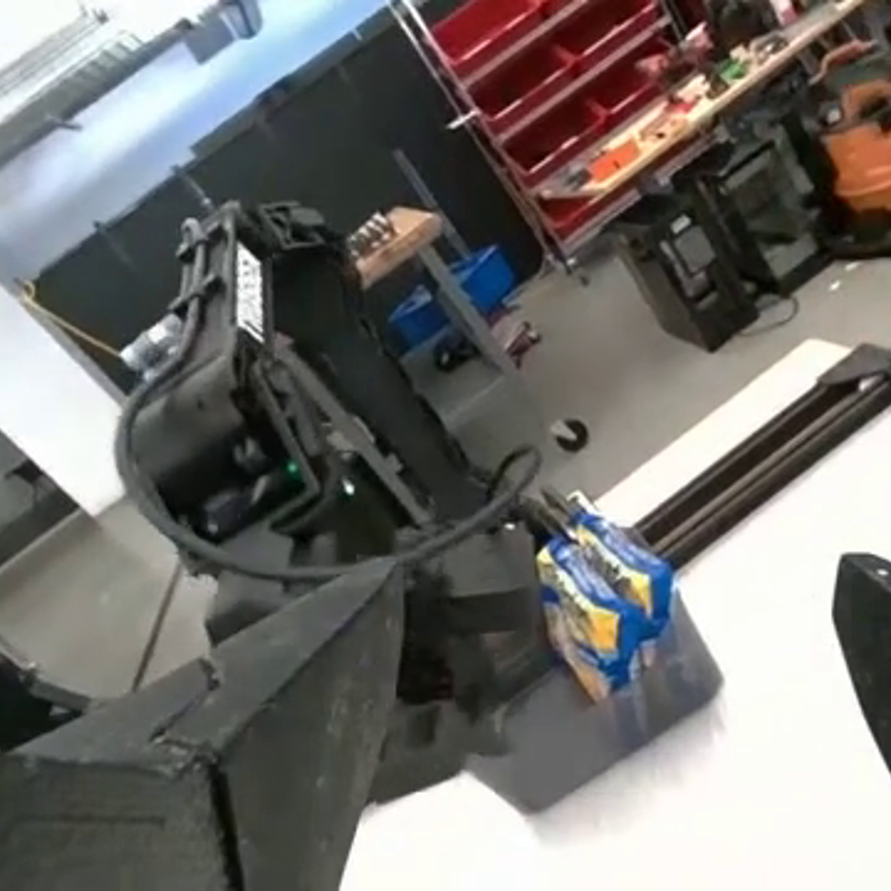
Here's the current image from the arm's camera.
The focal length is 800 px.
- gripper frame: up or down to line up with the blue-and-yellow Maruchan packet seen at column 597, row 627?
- down
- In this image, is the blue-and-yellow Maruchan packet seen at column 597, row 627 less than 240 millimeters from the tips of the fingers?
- no
